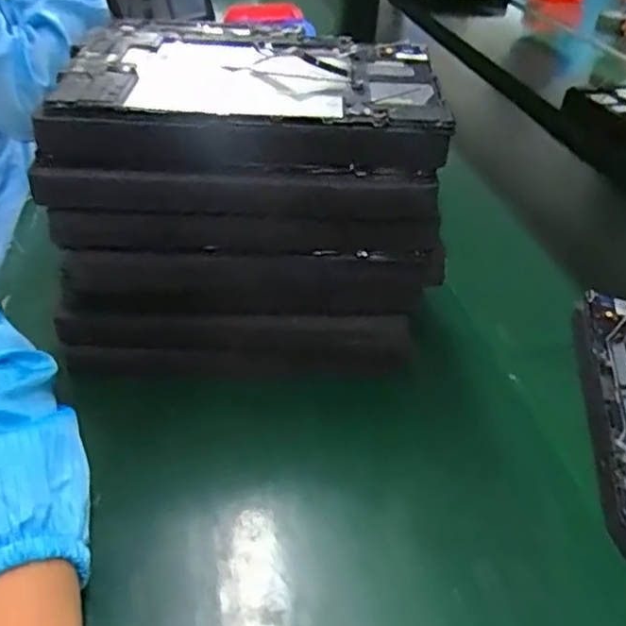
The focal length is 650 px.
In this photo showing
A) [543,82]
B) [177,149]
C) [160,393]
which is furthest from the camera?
[543,82]

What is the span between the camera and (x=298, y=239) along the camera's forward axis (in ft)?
1.366

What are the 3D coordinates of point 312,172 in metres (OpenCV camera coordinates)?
(-0.001, -0.086, 0.397)

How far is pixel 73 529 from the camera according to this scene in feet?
0.998

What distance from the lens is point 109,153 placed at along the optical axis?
1.256 ft

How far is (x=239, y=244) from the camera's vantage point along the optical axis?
1.364 ft

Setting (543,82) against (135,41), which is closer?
(135,41)

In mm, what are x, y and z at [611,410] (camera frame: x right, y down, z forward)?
(202, 66, 439)

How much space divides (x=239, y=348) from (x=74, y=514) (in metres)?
0.184

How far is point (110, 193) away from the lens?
0.391m

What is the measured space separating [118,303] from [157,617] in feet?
0.666

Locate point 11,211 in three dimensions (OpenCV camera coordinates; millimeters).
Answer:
(-416, -140, 897)

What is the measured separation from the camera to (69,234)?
406 millimetres

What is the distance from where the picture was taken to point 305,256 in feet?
1.393

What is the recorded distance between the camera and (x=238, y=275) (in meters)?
0.430

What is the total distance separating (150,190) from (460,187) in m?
0.196

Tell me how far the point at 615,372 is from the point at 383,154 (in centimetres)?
23.6

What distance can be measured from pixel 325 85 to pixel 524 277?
0.210 m

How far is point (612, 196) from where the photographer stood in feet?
4.616

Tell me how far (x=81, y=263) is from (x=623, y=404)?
14.83 inches

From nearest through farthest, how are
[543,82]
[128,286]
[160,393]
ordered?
[128,286], [160,393], [543,82]

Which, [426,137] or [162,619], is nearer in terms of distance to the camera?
[162,619]

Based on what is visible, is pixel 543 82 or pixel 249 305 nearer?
pixel 249 305
